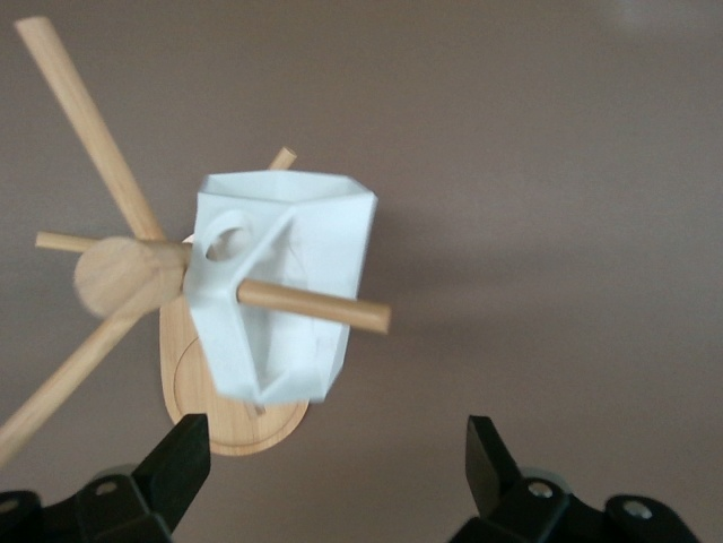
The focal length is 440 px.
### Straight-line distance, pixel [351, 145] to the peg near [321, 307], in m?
It comes to 0.309 m.

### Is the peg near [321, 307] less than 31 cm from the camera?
yes

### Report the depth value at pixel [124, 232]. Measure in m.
The camera is 0.398 m from pixel [124, 232].

